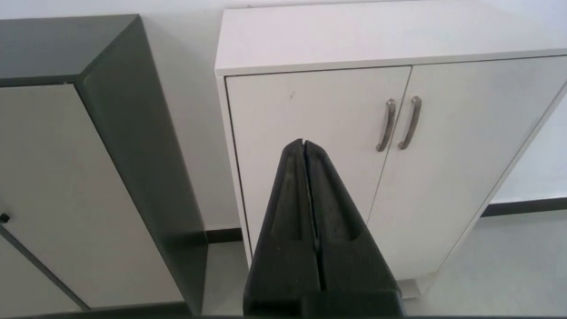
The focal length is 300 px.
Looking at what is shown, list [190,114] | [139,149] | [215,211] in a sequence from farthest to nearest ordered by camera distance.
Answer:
[215,211], [190,114], [139,149]

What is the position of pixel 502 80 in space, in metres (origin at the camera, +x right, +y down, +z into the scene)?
(0.340, -0.123, 0.467)

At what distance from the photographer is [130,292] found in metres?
0.743

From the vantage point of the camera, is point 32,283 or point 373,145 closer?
point 373,145

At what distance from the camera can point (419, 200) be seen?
648mm

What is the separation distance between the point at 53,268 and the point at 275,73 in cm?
66.3

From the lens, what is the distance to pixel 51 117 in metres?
0.414

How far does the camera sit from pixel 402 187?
612 millimetres

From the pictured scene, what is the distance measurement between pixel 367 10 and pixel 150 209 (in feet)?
1.885

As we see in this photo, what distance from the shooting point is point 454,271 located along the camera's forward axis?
101.5 centimetres

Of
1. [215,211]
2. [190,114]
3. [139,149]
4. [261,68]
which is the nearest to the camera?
[261,68]

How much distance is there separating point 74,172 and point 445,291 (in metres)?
1.081

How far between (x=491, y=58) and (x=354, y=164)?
0.839ft

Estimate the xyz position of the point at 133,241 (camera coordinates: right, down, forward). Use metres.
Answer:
(-0.313, 0.170, 0.611)

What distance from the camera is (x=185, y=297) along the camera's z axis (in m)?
0.793

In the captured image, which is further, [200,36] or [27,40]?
[200,36]

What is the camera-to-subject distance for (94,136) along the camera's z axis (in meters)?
0.442

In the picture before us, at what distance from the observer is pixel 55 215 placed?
54.1 cm

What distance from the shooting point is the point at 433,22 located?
1.729 ft

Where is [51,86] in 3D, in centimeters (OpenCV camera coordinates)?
(-30.6, -9.6, 38.7)

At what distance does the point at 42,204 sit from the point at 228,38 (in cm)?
43.8

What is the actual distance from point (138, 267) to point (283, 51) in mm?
576
